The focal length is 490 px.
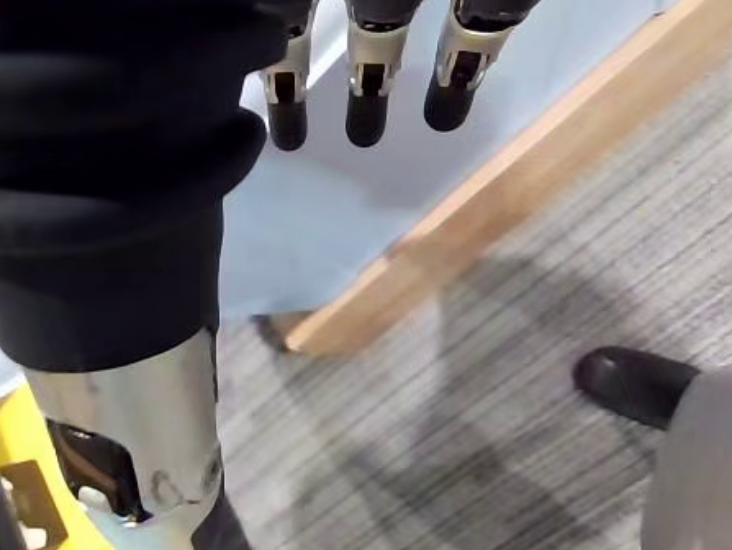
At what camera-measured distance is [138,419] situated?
0.060 metres

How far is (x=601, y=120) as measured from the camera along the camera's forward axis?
0.504 m

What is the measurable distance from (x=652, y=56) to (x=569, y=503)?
1.408 feet

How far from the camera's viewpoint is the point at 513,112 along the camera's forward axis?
1.275 ft

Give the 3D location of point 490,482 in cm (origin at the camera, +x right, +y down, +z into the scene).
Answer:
(13.1, 22.4, 58.2)

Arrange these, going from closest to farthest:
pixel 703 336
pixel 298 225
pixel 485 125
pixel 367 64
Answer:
pixel 367 64 → pixel 298 225 → pixel 485 125 → pixel 703 336

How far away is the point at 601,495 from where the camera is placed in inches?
21.62

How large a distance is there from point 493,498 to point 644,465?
148 millimetres

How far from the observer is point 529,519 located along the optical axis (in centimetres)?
56.5

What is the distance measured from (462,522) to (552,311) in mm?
252

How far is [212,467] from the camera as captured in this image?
72 mm

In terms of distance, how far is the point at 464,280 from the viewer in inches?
24.40

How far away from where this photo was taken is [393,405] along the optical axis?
2.065ft

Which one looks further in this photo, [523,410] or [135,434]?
[523,410]

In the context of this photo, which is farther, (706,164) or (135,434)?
(706,164)

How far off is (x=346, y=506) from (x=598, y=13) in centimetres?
56.9

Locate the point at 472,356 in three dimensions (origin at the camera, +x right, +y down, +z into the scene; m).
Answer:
(0.119, 0.092, 0.605)

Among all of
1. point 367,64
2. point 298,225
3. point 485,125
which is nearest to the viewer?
point 367,64

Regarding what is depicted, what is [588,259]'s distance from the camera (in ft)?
1.906

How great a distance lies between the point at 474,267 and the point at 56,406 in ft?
1.922

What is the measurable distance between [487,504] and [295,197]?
457mm

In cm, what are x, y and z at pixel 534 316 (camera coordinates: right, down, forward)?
(18.2, 4.5, 58.9)

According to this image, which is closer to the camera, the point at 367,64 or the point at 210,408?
the point at 210,408
